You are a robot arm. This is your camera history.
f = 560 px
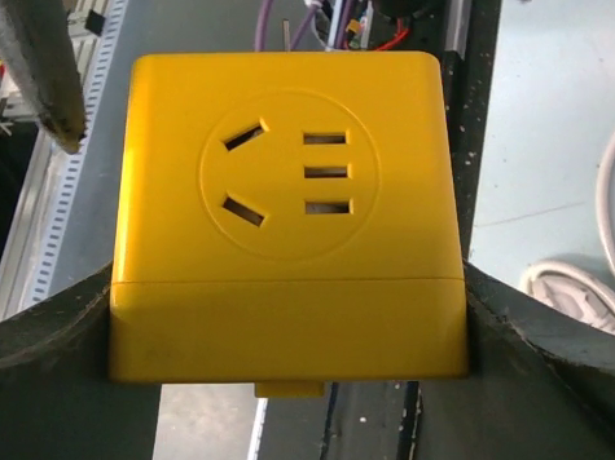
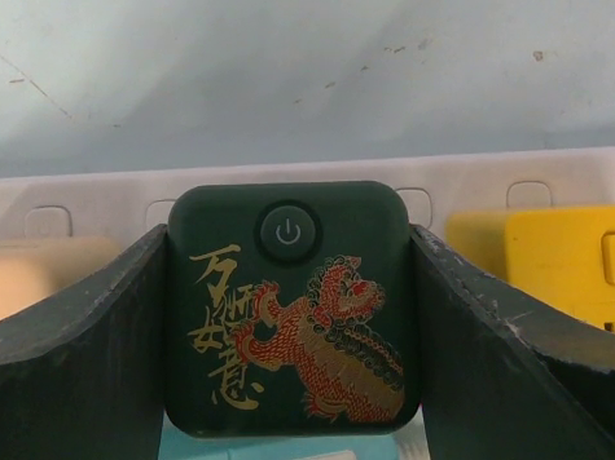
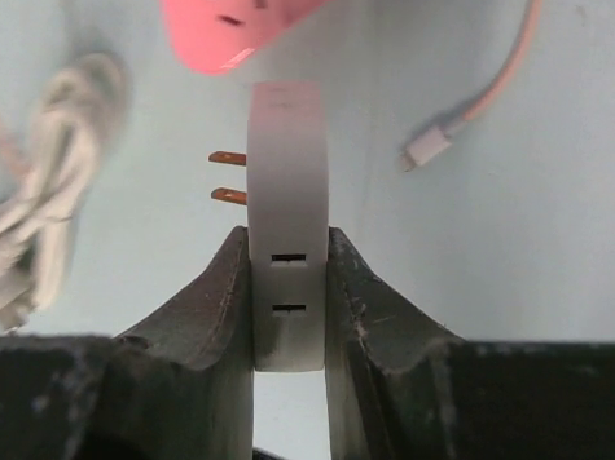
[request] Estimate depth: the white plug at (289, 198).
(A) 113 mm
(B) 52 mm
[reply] A
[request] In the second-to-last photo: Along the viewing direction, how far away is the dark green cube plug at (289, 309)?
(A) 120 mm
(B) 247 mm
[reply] A
